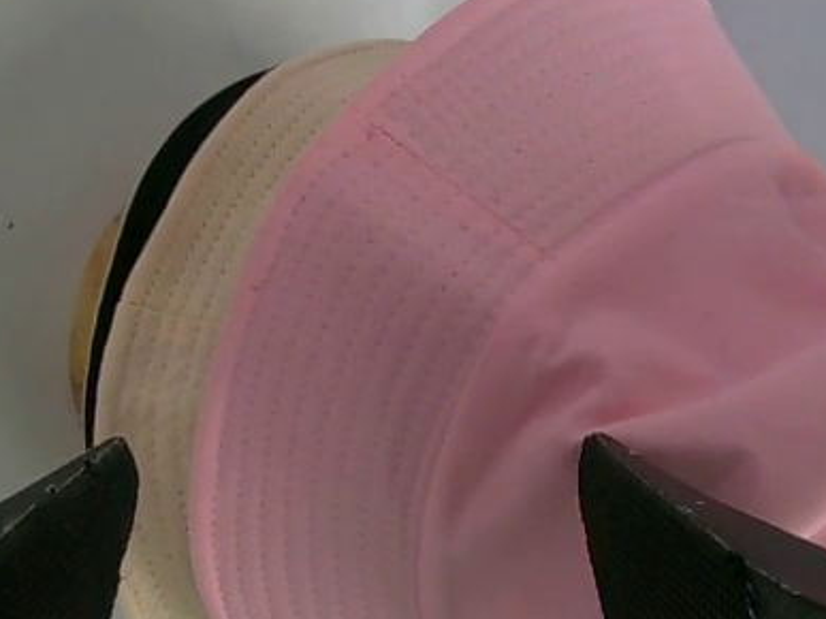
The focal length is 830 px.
Question: Seen from in front of a backlit sign showing this photo, does the pink hat at column 562, row 233 appear to the right or left of the beige hat at column 150, row 376?
Answer: right

Question: Turning the camera which way, left or right, would fail to move the beige hat at column 150, row 376 toward the centre of the frame?
Answer: right

Question: If air were blown at the pink hat at column 562, row 233 from the outside inward toward the photo's middle, which way would the pink hat at column 562, row 233 be pushed, left or right?
Answer: left

